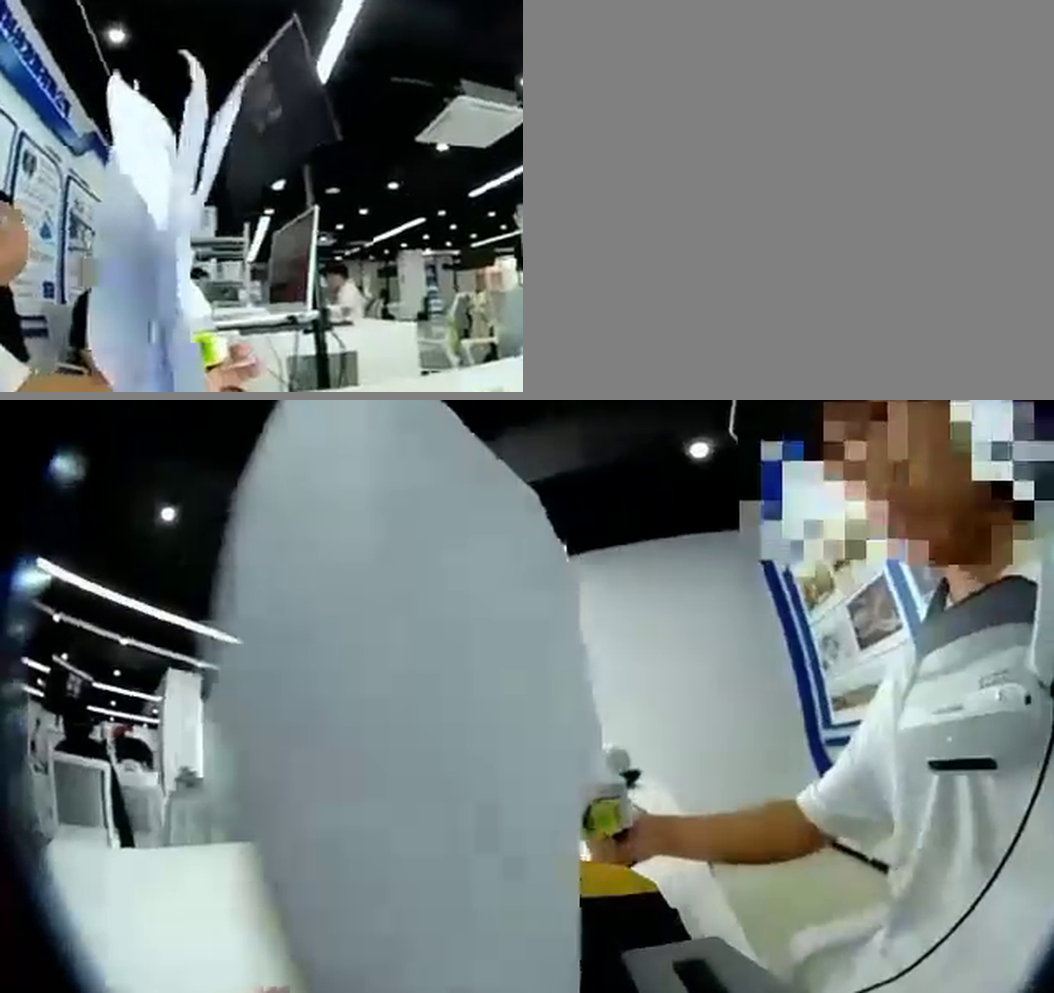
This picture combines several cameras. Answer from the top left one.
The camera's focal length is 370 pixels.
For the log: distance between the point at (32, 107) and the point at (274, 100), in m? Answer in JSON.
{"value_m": 1.902}

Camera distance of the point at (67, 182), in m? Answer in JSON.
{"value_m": 2.637}

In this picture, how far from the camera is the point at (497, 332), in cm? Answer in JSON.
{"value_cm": 201.2}

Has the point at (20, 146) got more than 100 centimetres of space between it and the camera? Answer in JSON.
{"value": true}

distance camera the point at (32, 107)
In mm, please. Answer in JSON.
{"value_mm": 2042}

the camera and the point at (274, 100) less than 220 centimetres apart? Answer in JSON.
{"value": true}

